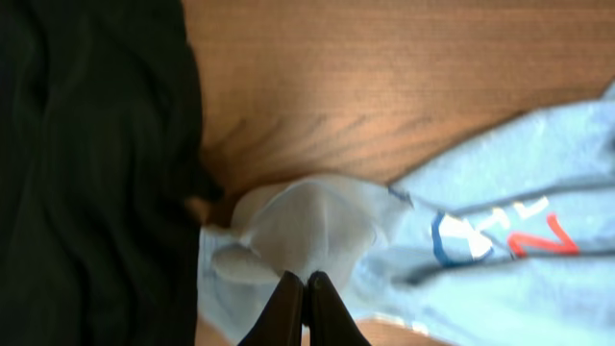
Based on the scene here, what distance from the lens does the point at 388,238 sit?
0.242 meters

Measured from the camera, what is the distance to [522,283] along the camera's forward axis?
9.96 inches

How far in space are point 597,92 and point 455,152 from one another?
12.5cm

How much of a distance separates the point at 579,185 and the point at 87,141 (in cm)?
37.5

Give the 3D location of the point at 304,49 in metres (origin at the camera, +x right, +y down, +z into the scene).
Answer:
(-0.004, -0.096, 0.240)

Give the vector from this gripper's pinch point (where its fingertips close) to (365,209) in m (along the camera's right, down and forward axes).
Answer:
(0.045, -0.007, 0.146)

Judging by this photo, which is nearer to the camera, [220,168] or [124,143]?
[124,143]

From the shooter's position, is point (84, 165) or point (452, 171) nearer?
point (84, 165)

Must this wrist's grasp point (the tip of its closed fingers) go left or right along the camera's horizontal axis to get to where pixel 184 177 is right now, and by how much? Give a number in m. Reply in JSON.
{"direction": "left", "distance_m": 0.088}

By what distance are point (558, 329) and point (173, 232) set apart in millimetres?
324

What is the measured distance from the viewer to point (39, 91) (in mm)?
211

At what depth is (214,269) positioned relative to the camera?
243 millimetres

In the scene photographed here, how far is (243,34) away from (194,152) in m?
0.098

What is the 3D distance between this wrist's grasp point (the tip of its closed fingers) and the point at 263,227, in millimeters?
138

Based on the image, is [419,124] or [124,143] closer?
[124,143]

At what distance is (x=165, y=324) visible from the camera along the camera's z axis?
0.242 metres

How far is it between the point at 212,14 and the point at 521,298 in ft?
1.098

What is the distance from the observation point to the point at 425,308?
0.828 ft

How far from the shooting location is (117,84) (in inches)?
8.14

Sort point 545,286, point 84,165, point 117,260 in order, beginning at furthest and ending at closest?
point 545,286 > point 117,260 > point 84,165

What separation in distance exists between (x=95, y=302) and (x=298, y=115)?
0.209m

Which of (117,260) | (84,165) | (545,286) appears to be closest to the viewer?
(84,165)

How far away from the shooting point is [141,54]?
21.0 cm

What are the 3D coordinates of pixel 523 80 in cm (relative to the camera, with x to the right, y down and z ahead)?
(17.1, -7.5, 24.6)

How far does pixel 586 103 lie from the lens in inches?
9.41

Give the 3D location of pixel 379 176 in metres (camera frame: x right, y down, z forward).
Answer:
(0.056, 0.002, 0.251)

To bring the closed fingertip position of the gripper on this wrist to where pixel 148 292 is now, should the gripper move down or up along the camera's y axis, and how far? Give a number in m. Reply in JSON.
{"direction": "down", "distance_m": 0.056}
